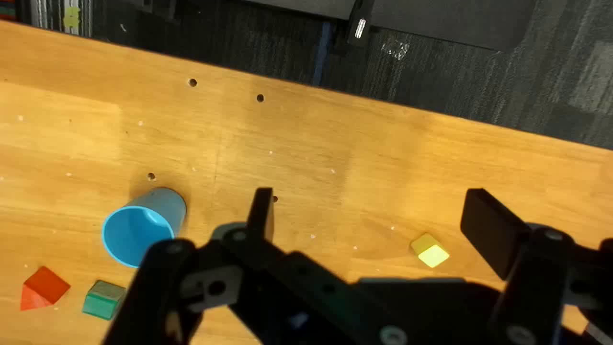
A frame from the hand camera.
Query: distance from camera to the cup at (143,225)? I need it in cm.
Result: About 44.9 cm from the camera.
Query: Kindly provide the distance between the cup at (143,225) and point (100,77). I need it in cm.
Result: Somewhere around 18.5 cm.
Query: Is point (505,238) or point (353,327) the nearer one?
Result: Looks like point (353,327).
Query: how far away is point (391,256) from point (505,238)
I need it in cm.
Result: Best guess: 37.4 cm.
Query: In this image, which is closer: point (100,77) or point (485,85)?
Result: Point (100,77), I think.
